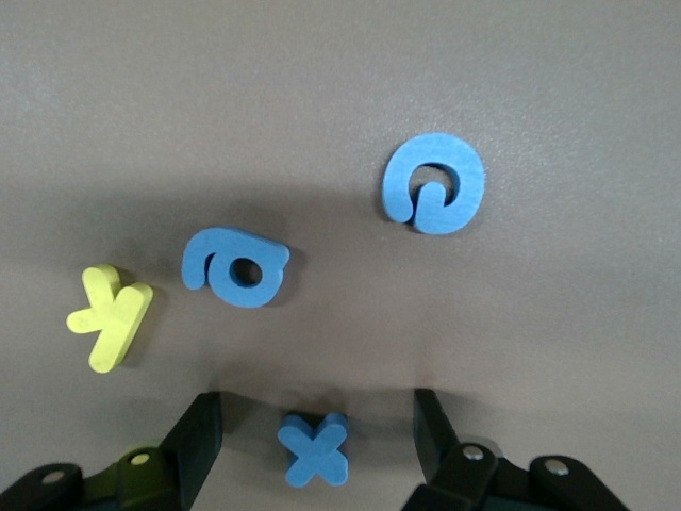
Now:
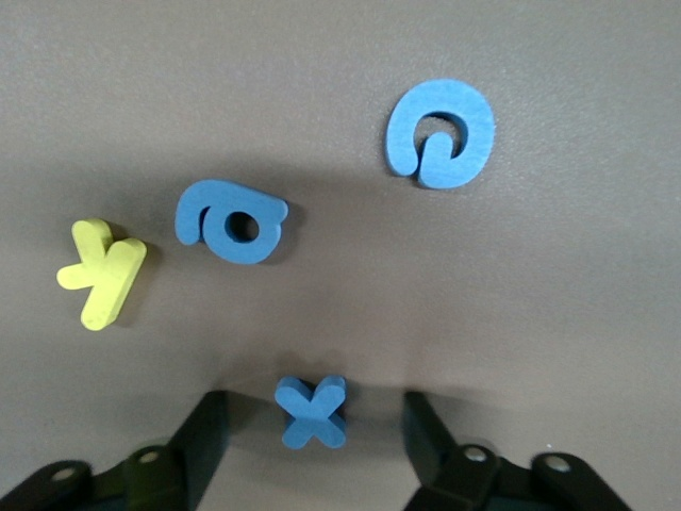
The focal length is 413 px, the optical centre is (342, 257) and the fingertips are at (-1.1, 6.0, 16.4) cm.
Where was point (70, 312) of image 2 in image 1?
[79, 354]
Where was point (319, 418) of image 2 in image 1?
[322, 455]
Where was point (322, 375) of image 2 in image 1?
[324, 413]
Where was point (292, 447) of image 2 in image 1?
[294, 485]
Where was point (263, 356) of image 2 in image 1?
[266, 394]
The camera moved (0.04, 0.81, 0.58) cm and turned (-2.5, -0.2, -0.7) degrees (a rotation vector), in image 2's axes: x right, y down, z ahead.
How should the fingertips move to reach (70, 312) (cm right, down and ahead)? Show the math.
In image 1: (79, 354)
Lens distortion: small
With the camera's turn undone = (79, 354) rotated by (2.5, 0.2, 0.7) degrees = (82, 332)
Disparity in y = 332 - 312 = 20 px
Pixels from centre = 332 - 257 = 75 px
Depth = (focal length * move down - pixels from centre * move ahead) / disparity = (413 * 0.81 - 75 * 0.58) / 20 = (334.53 - 43.5) / 20 = 291.03 / 20 = 14.6 cm
Right of the camera = (x - centre x) * depth / focal length = (70 - 342) * 14.6 / 413 = -9.6 cm
Down from the camera = (y - centre y) * depth / focal length = (312 - 257) * 14.6 / 413 = 1.9 cm
Offset = (right, down, depth) - fingertips = (-9.6, 1.9, 14.6) - (-1.1, 6.0, 16.4) = (-8.5, -4.1, -1.8) cm
Between the fingers? no
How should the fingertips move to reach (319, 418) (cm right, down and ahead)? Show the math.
In image 1: (322, 455)
Lens distortion: small, but the parallax is too slight for a reliable depth
Depth by eye ≈ 14.1 cm
Right of the camera = (x - centre x) * depth / focal length = (319 - 342) * 14.1 / 413 = -0.8 cm
Down from the camera = (y - centre y) * depth / focal length = (418 - 257) * 14.1 / 413 = 5.5 cm
Offset = (right, down, depth) - fingertips = (-0.8, 5.5, 14.1) - (-1.1, 6.0, 16.4) = (0.3, -0.5, -2.3) cm
Between the fingers? yes
